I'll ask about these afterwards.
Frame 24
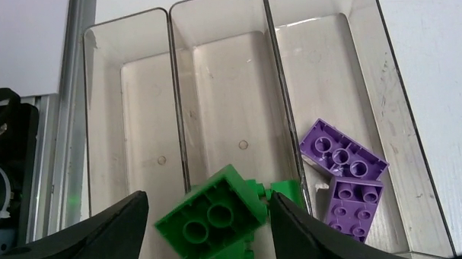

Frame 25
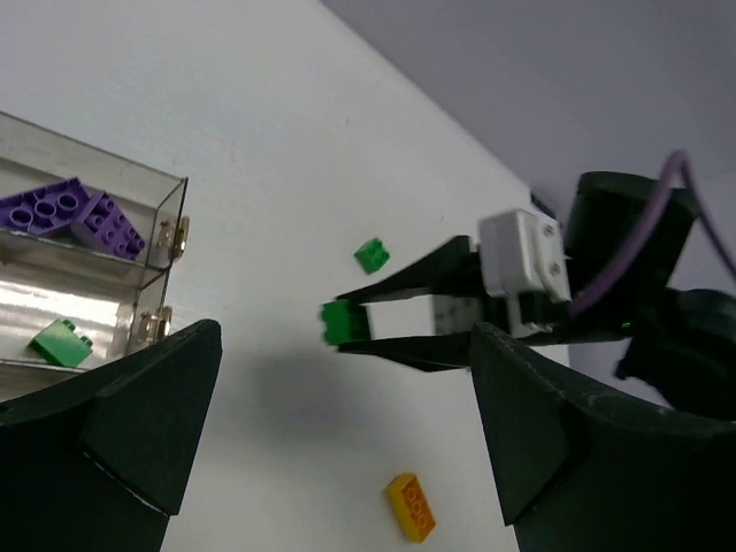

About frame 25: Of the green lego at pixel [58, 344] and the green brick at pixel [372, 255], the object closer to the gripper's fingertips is the green lego.
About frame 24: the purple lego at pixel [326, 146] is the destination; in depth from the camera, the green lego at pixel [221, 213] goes farther
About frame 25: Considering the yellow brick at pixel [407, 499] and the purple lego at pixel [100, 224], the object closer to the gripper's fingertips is the purple lego.
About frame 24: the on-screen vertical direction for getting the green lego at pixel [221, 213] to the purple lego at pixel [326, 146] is up
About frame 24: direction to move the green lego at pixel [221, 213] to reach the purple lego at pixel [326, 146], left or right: right
